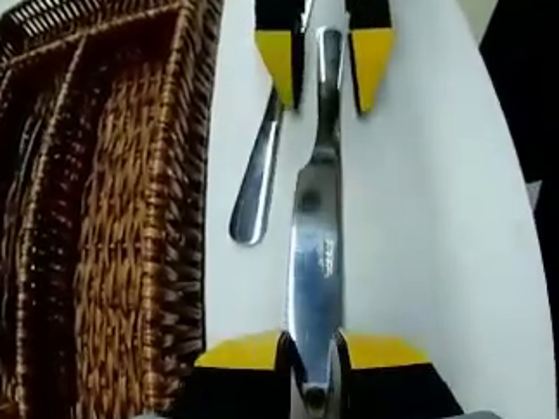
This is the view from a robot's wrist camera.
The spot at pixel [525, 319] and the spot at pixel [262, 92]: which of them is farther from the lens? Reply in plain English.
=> Given the spot at pixel [525, 319] and the spot at pixel [262, 92], the farther one from the lens is the spot at pixel [262, 92].
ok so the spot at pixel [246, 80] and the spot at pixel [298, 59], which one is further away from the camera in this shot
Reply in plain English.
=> Comparing how far the spot at pixel [246, 80] and the spot at pixel [298, 59] are from the camera, the farther is the spot at pixel [246, 80].
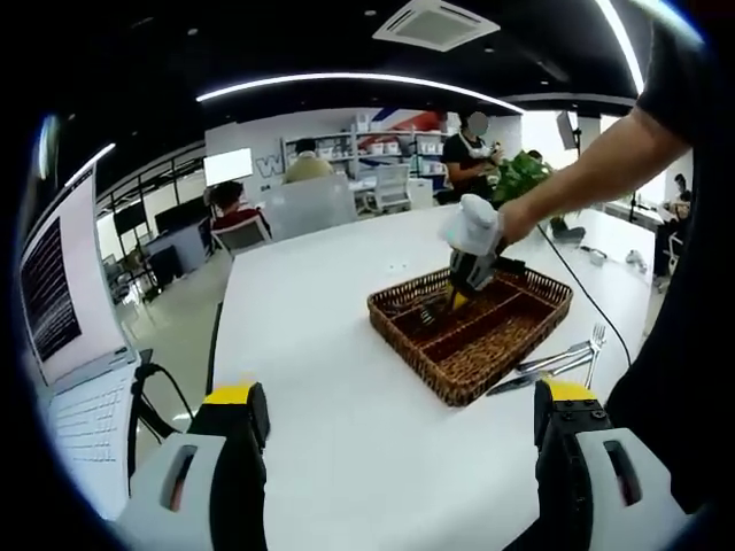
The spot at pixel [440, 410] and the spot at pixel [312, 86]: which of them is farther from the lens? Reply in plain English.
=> Given the spot at pixel [440, 410] and the spot at pixel [312, 86], the farther one from the lens is the spot at pixel [312, 86].
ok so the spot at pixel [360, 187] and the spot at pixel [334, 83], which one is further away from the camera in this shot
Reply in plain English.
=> Comparing how far the spot at pixel [360, 187] and the spot at pixel [334, 83] are from the camera, the farther is the spot at pixel [334, 83].
